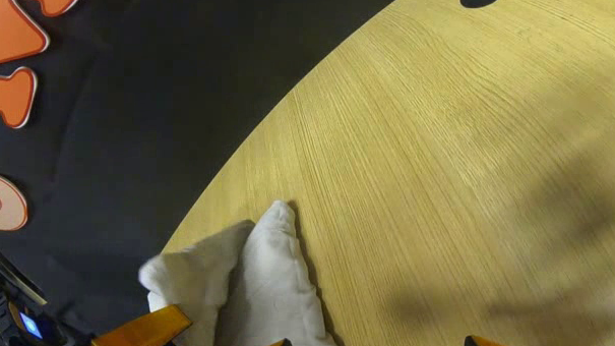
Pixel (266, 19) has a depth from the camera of 44.1 cm.
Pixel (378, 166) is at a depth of 31.4 cm.
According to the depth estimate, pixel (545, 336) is 13.6 cm from the camera.
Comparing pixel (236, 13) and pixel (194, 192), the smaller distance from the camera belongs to pixel (236, 13).
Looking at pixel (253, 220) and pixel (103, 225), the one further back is pixel (103, 225).
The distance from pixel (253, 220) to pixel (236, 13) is 34.8 cm.
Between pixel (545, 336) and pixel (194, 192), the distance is 68.1 cm.
